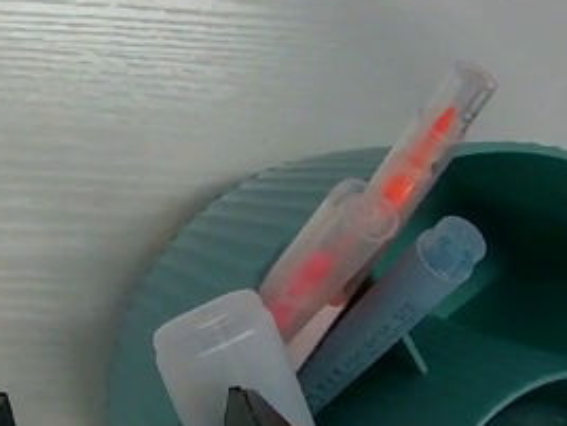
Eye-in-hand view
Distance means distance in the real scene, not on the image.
Question: Straight-line distance, the spot at pixel x=195, y=384 to the spot at pixel x=183, y=238? Answer in a sentence.
Answer: The 3D distance between the spot at pixel x=195, y=384 and the spot at pixel x=183, y=238 comes to 0.077 m.

Question: Tell me the distance from the camera to the spot at pixel x=11, y=83. Answer in a sentence.
Answer: Relative to the camera, the spot at pixel x=11, y=83 sits at a depth of 0.233 m.

Question: How far into the scene is the spot at pixel x=127, y=174, counting from the camera? Tell me briefly.
Answer: The spot at pixel x=127, y=174 sits 0.249 m from the camera.

Question: What's the z-distance of the spot at pixel x=195, y=384 from the camera? Tell me briefly.
Answer: The spot at pixel x=195, y=384 sits 0.155 m from the camera.

Question: Estimate the camera's range to the spot at pixel x=546, y=51. Tell me briefly.
Answer: The spot at pixel x=546, y=51 sits 0.306 m from the camera.

